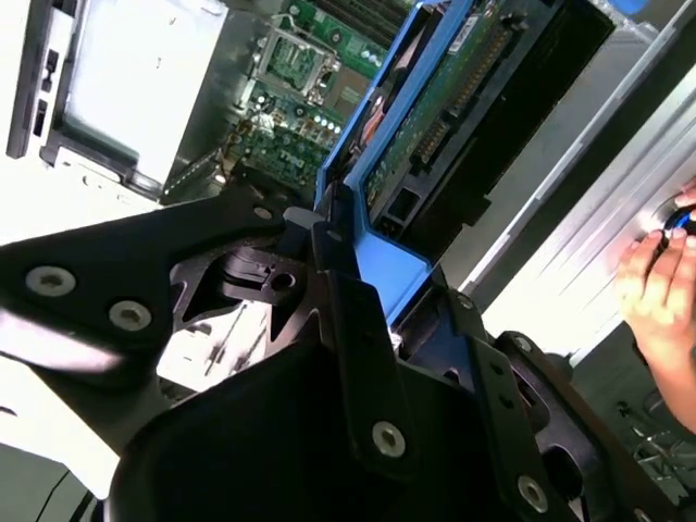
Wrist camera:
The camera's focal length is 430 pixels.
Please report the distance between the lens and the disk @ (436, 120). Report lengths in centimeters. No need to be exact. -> 13cm.
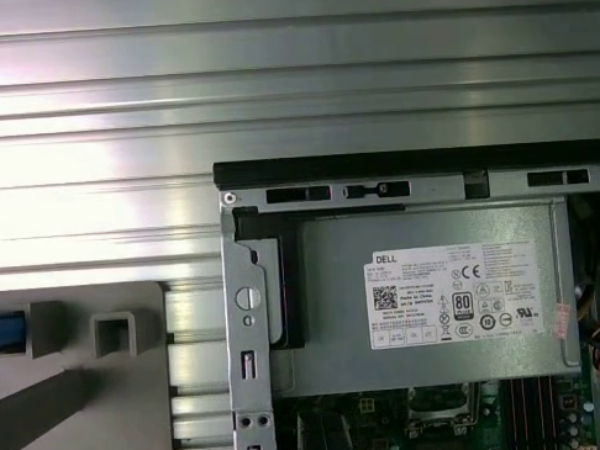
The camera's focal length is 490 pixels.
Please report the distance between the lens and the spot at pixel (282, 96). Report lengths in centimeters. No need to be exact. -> 38cm.
